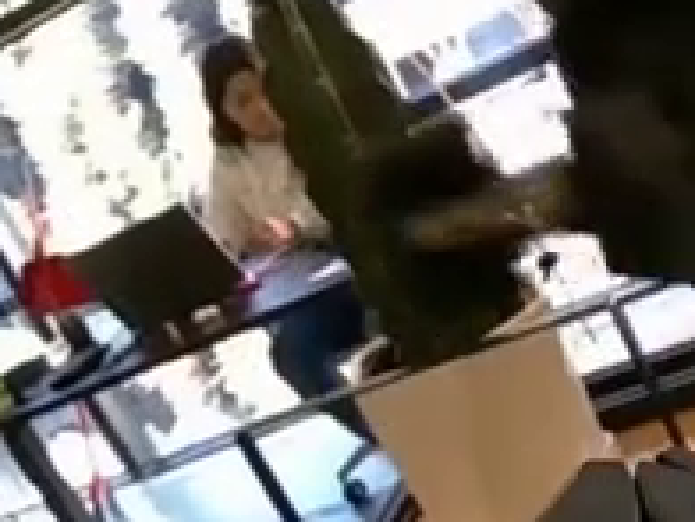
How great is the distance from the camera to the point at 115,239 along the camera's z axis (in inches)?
97.19

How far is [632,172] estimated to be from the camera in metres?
0.33

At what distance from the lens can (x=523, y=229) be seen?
14.36 inches

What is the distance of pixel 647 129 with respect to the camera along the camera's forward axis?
32.2cm

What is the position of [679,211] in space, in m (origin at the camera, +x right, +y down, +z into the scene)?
(0.097, -0.015, 0.324)

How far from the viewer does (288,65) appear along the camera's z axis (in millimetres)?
631

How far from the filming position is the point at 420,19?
11.164ft

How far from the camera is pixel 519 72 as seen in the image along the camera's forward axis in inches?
132.77

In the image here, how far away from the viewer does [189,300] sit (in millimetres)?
2452

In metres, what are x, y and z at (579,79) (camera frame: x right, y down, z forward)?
(0.071, -0.055, 0.344)

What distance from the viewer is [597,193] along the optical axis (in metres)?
0.34

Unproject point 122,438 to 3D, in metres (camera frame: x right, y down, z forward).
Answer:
(-0.733, 0.599, 4.007)
